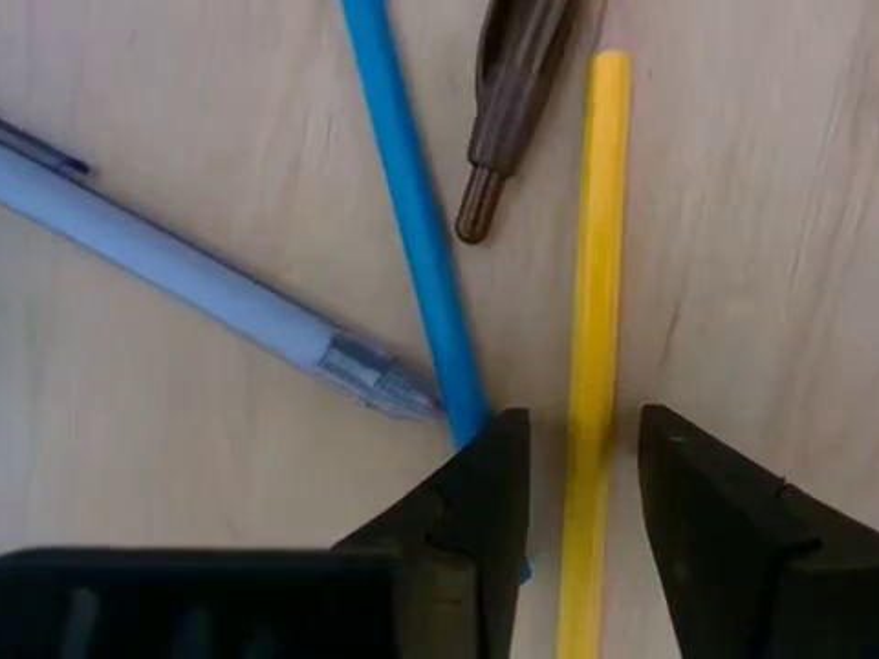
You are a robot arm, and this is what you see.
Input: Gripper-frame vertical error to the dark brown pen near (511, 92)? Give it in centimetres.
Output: 6.0 centimetres up
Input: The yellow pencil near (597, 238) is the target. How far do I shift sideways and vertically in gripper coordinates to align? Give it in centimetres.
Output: 0.2 centimetres right, then 3.6 centimetres up
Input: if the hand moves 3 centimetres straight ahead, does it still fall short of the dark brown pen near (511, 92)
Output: no
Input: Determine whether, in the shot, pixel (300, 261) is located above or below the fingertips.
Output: above
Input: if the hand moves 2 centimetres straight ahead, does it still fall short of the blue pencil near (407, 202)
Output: no
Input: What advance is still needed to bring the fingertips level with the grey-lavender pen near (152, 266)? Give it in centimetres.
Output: 0.7 centimetres
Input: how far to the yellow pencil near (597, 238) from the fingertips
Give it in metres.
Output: 0.037 metres
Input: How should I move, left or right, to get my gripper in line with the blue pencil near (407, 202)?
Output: left
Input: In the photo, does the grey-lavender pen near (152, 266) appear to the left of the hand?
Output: yes
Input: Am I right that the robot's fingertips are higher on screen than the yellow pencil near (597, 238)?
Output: no
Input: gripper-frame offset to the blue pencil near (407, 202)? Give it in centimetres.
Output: 3.1 centimetres left, then 4.2 centimetres up, then 0.8 centimetres forward
